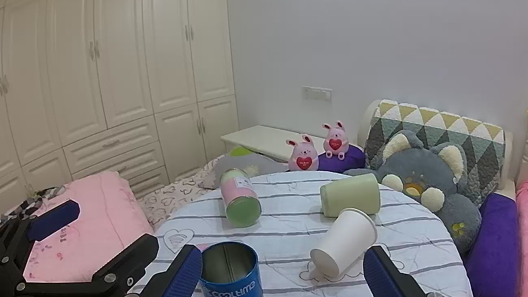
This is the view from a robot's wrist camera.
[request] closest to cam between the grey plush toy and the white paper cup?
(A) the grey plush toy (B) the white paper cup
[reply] (B)
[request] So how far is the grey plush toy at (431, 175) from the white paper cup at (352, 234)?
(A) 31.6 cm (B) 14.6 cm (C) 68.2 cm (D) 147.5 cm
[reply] (C)
